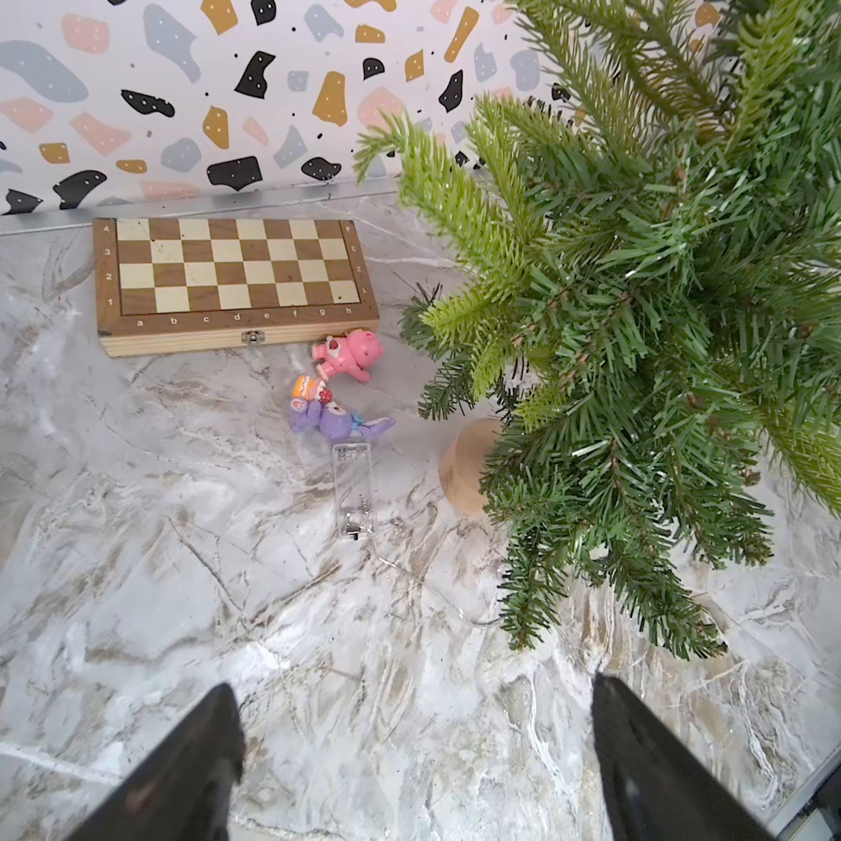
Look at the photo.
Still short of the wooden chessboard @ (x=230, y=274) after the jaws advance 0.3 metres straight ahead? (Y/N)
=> Y.
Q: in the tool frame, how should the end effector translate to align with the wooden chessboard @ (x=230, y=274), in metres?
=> 0.175 to the left, 0.018 up
